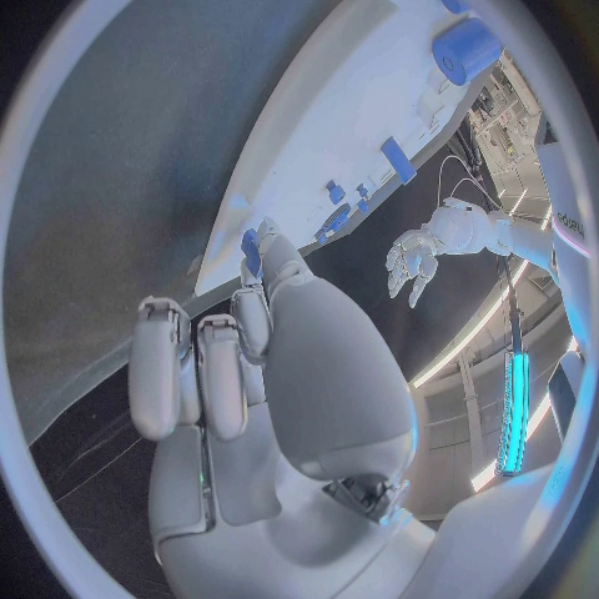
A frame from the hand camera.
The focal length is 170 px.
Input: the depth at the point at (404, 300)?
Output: 1065 mm
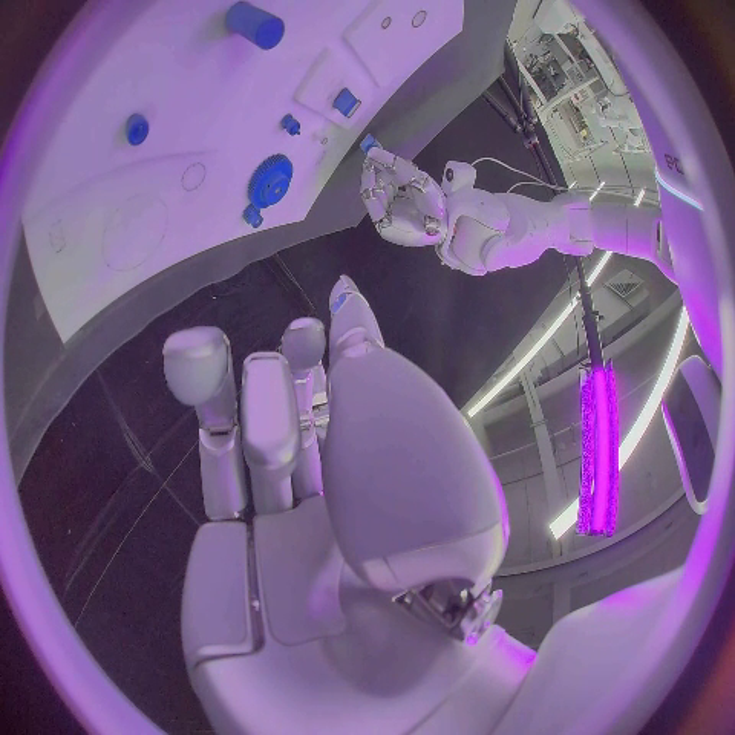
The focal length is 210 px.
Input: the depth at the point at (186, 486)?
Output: 469 mm
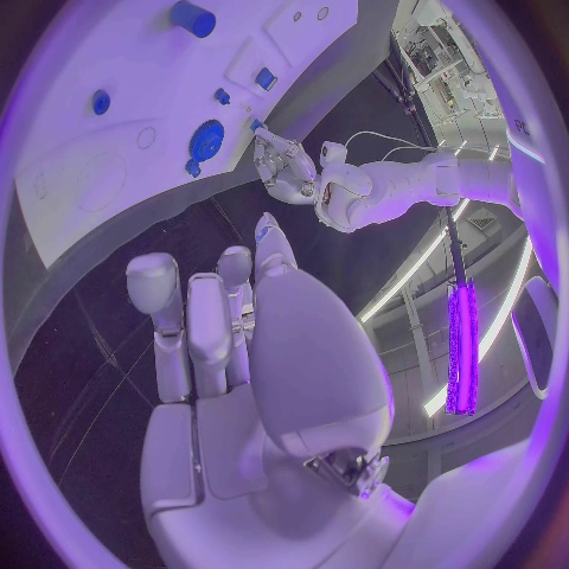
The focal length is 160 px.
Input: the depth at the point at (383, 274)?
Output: 1146 mm
